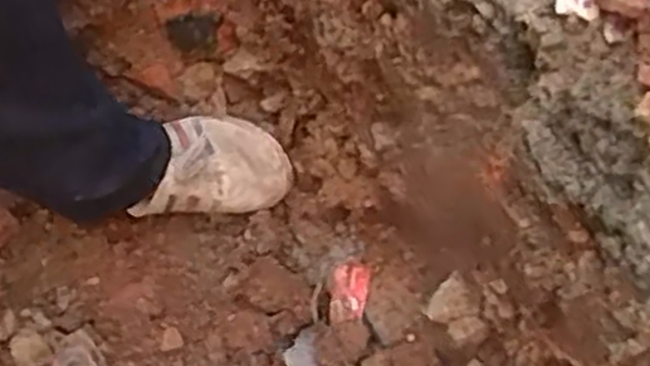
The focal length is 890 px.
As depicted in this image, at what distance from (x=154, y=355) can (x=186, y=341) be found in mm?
36

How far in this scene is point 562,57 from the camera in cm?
51.3

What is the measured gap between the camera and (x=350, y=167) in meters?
0.821

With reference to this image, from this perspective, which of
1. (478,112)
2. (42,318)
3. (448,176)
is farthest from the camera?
(42,318)

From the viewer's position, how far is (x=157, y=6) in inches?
35.96

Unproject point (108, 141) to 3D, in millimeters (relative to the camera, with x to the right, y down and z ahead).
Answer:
(-207, -39, 842)

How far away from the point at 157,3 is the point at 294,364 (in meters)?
0.390

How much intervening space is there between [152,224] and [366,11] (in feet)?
1.250

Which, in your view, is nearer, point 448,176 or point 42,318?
point 448,176

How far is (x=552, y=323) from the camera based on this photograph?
1.989ft

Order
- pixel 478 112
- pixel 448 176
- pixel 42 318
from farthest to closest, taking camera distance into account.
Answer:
pixel 42 318, pixel 448 176, pixel 478 112

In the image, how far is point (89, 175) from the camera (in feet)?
2.753

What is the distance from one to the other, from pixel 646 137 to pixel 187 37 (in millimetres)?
556

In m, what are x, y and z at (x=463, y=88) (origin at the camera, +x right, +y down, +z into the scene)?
(0.090, -0.061, 0.605)

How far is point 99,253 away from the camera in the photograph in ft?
2.979

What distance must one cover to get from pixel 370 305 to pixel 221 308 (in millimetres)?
149

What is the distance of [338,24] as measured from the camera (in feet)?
2.279

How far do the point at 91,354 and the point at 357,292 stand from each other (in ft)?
0.865

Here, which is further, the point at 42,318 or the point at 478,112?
the point at 42,318

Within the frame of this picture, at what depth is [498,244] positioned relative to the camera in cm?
64.1

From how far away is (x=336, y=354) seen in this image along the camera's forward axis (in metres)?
0.770

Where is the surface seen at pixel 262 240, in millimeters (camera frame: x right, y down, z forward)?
(-64, 59, 897)
